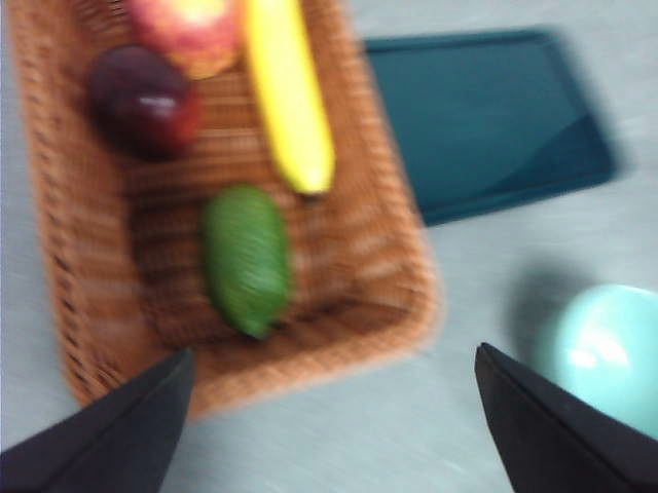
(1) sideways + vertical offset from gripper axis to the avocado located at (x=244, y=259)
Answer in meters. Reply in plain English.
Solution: The in-plane displacement from the gripper axis to the avocado located at (x=244, y=259) amounts to 0.051 m to the left and 0.024 m down.
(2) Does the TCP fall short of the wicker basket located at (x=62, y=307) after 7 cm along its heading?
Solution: Yes
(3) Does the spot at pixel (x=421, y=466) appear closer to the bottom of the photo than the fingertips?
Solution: Yes.
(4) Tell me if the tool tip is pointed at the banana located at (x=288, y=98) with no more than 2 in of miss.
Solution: No
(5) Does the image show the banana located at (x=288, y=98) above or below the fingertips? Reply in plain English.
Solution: The banana located at (x=288, y=98) appears above the fingertips in the image.
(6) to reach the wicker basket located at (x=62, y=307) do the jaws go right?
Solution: No
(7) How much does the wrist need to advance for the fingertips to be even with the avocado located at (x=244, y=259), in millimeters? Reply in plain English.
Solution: For the fingertips to be even with the avocado located at (x=244, y=259), the arm must advance 131 mm.
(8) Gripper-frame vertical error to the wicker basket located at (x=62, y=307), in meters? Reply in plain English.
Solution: For the arm to point straight at the wicker basket located at (x=62, y=307), its up/down shift in the gripper frame is 0.033 m down.
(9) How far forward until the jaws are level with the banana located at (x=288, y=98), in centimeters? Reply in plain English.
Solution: Depth-wise, along the approach, the banana located at (x=288, y=98) lies in front of the fingers by 20.9 cm.
